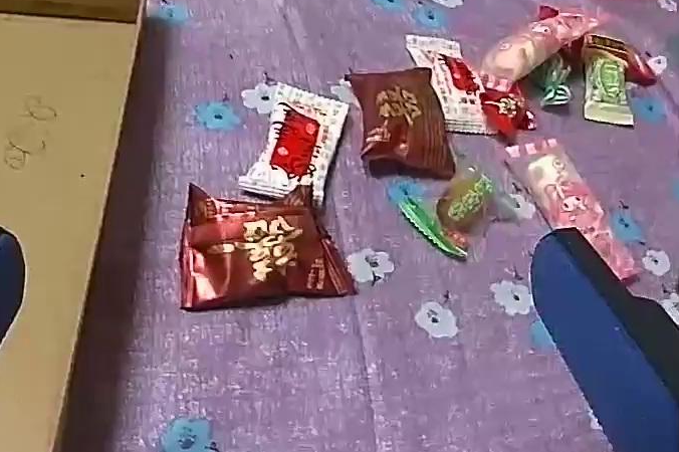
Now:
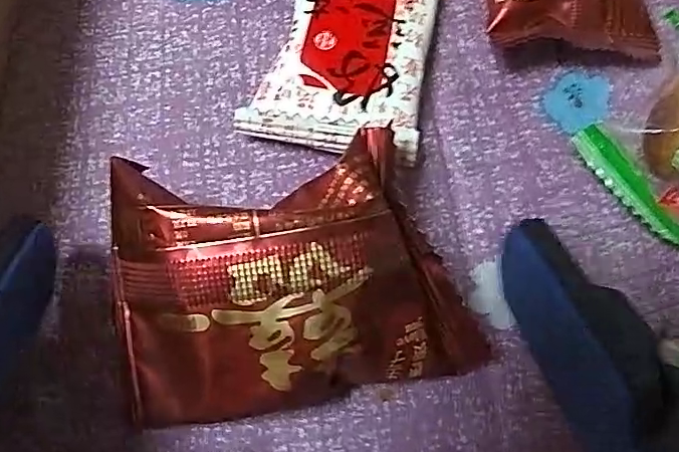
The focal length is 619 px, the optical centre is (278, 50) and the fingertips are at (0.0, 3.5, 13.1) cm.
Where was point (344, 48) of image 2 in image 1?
[291, 155]
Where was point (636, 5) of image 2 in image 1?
[443, 149]
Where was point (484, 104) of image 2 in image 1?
[357, 189]
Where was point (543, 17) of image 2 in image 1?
[391, 150]
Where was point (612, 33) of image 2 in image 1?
[428, 161]
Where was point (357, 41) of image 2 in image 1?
[298, 153]
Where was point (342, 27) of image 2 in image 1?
[291, 146]
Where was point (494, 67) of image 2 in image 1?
[364, 174]
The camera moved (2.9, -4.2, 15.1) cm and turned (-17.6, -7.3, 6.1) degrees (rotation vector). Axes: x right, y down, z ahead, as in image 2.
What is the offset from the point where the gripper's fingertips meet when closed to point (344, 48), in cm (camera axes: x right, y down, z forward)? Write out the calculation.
Match in image 1: (291, 155)
Lens distortion: small
Corrected for the turn = (291, 155) rotated by (17.6, 7.3, -6.1) degrees = (372, -43)
Shift in y = -43 - 48 = -91 px
Pixels from centre = -43 - 50 = -93 px
Depth = (focal length * move down - pixels from centre * move ahead) / shift = (619 * (-4.2) - (-93) * 15.1) / (-91) = (-2599.8 - (-1404.3)) / (-91) = -1195.5 / (-91) = 13.1 cm
Right of the camera = (x - centre x) * depth / focal length = (344 - 278) * 13.1 / 619 = 1.4 cm
Down from the camera = (y - centre y) * depth / focal length = (48 - 50) * 13.1 / 619 = 0.0 cm
From the fingertips = (right, down, depth) - fingertips = (1.4, 0.0, 13.1) - (0.0, 3.5, 13.1) = (1.4, -3.5, 0.0) cm
Between the fingers? no
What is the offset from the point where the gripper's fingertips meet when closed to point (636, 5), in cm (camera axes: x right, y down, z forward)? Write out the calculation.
Match in image 1: (443, 149)
Lens distortion: too large to triangulate
Estimated depth ≈ 14.0 cm
Right of the camera ≈ 9.2 cm
Down from the camera ≈ -1.2 cm
From the fingertips = (right, down, depth) - fingertips = (9.2, -1.2, 14.0) - (0.0, 3.5, 13.1) = (9.2, -4.7, 0.9) cm
Between the fingers? no
